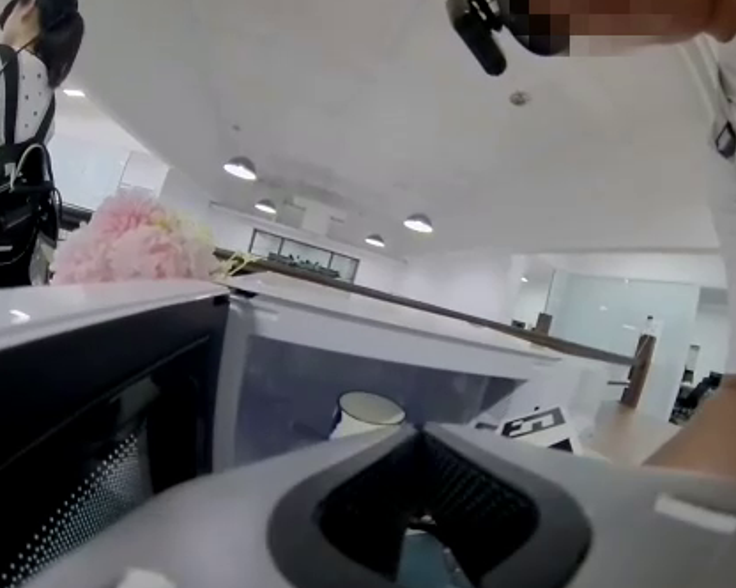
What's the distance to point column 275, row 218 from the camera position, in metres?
6.779 m

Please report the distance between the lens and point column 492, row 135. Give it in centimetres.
294.4 cm

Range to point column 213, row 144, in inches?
178.1 in

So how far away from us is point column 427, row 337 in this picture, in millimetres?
224 mm

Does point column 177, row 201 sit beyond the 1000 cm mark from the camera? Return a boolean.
false

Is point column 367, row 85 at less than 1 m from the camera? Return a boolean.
false

